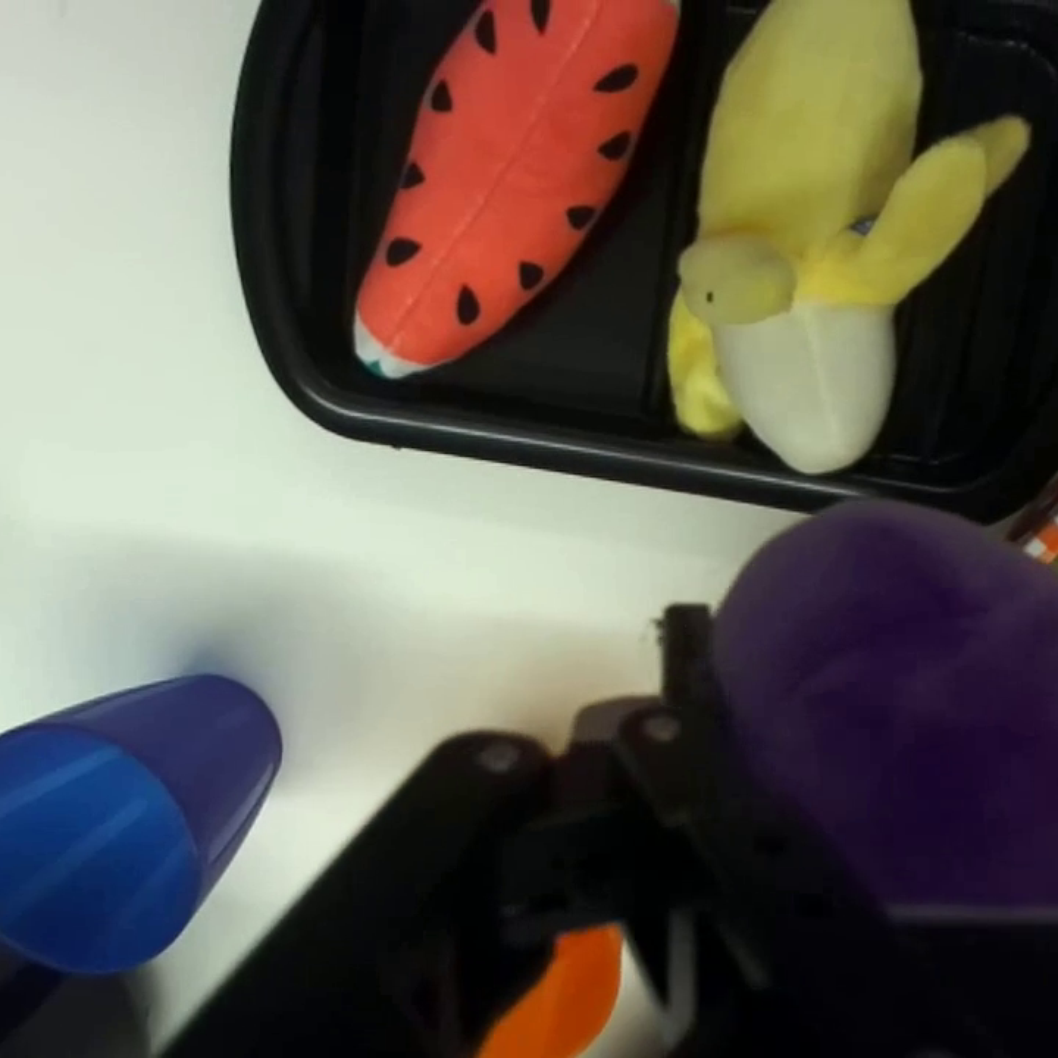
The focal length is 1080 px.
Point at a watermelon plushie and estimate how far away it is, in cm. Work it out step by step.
Pixel: (550, 71)
Endpoints: (410, 142), (598, 215)
Span in pixels = sqrt((598 - 410)^2 + (215 - 142)^2) = 202 px
True span: about 5.3 cm
Distance = focal length * true span / span in pixels = 1080 * 5.3 / 202 = 28.3 cm
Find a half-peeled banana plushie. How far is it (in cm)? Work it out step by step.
Pixel: (838, 215)
Endpoints: (704, 166), (923, 280)
Span in pixels = sqrt((923 - 704)^2 + (280 - 166)^2) = 247 px
True span: about 6.3 cm
Distance = focal length * true span / span in pixels = 1080 * 6.3 / 247 = 27.5 cm
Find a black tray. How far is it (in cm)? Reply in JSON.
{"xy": [550, 401], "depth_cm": 34.6}
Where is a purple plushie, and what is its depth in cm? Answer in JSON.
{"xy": [948, 707], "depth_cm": 12.3}
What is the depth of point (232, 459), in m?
0.37
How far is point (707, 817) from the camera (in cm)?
10.0
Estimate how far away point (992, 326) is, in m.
0.32
